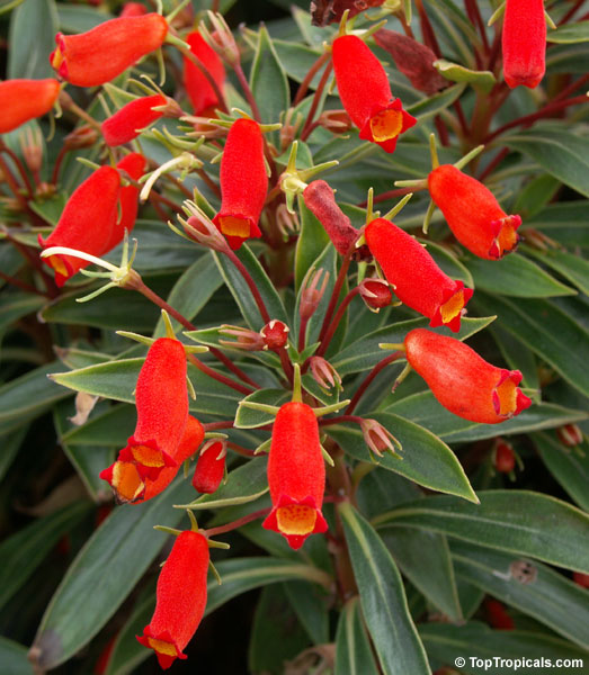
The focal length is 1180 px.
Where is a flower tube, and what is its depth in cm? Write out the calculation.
Location: (296, 475)
Edge pixels: (295, 402), (296, 548)
Apparent size = sqrt((296 - 295)^2 + (548 - 402)^2) = 146 px
Real size ≈ 2.4 cm
Depth = focal length * real size / apparent size = 1180 * 2.4 / 146 = 19.4 cm
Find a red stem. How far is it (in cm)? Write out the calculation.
Location: (371, 379)
Edge pixels: (346, 414), (395, 351)
Apparent size = sqrt((395 - 346)^2 + (414 - 351)^2) = 80 px
Real size ≈ 1.5 cm
Depth = focal length * real size / apparent size = 1180 * 1.5 / 80 = 22.1 cm
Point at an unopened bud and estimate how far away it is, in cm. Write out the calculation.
Location: (312, 293)
Edge pixels: (303, 320), (322, 268)
Apparent size = sqrt((322 - 303)^2 + (320 - 268)^2) = 55 px
Real size ≈ 1.0 cm
Depth = focal length * real size / apparent size = 1180 * 1.0 / 55 = 21.5 cm
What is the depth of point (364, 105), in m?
0.22
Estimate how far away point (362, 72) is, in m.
0.22
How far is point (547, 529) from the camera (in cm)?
24.0
